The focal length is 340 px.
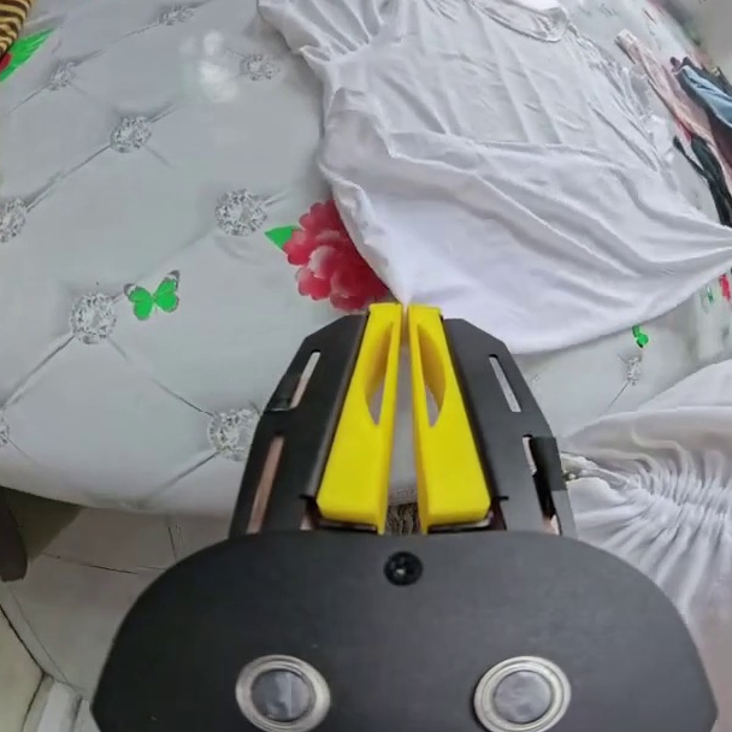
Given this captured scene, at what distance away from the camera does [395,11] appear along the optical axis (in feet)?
0.728

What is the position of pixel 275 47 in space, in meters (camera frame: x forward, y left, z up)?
(0.196, 0.087, 0.256)

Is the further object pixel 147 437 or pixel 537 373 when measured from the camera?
pixel 537 373

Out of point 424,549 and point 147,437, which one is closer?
point 424,549

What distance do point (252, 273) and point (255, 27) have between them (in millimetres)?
229

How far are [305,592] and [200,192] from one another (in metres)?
0.228

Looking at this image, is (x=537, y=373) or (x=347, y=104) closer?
(x=347, y=104)

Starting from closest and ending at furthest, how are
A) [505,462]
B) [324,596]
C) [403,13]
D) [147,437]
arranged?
[324,596] → [505,462] → [147,437] → [403,13]

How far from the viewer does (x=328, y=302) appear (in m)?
0.215

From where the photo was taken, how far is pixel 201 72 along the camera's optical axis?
18.3 centimetres

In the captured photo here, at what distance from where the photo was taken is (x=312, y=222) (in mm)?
212

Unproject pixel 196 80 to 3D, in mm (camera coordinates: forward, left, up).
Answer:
(183, 140, 208)

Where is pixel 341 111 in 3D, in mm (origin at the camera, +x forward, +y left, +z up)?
(202, 23, 182)

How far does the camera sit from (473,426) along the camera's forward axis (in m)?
0.080

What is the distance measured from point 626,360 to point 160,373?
1.331ft

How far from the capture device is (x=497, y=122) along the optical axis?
246 millimetres

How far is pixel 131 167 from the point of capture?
0.582 feet

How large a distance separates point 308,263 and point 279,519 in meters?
0.176

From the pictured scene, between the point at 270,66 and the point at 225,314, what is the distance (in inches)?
7.93

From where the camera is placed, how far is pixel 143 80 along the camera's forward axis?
171 millimetres

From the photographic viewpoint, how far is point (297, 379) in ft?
0.302

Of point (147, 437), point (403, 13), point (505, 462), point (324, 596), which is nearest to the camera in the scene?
point (324, 596)
